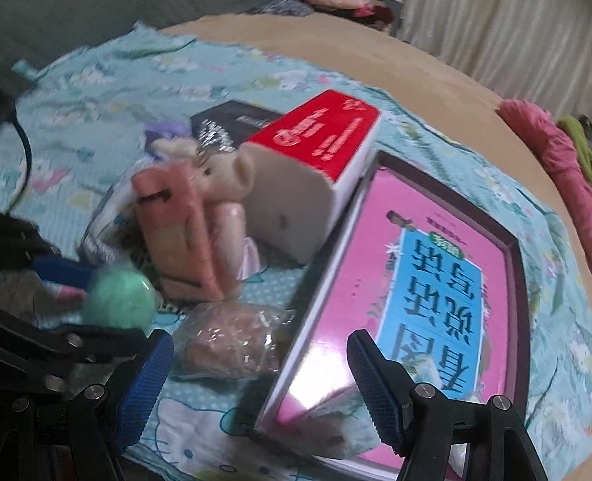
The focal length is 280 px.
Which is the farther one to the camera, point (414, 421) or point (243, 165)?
point (243, 165)

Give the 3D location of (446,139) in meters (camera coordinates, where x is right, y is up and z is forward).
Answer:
(0.299, 0.200, 0.478)

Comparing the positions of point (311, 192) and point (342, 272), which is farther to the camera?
point (342, 272)

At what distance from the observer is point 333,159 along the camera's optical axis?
7.23 inches

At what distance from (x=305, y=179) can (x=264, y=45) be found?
61.7 cm

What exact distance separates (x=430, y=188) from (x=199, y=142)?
0.27m

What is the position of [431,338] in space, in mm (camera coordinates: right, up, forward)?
(116, -79, 210)

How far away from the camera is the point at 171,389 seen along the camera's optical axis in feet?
0.49

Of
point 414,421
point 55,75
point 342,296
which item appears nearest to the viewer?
point 414,421

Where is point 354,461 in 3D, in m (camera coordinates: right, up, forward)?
(0.042, -0.138, 0.138)

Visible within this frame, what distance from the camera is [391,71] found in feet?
2.27

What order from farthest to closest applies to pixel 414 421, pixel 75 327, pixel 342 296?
pixel 342 296 > pixel 75 327 > pixel 414 421

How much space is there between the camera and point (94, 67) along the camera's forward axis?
379 mm

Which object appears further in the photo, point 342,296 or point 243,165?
point 342,296

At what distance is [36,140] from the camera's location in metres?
0.25

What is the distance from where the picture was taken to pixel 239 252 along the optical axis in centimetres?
16.5

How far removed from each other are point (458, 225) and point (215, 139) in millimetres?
289

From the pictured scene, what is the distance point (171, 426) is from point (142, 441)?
0.03 metres

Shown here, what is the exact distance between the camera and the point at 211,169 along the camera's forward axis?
163mm

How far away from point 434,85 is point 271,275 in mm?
894

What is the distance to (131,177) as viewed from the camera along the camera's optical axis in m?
0.14

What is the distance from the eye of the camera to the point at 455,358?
203 mm

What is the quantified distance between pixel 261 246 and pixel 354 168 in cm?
9.8
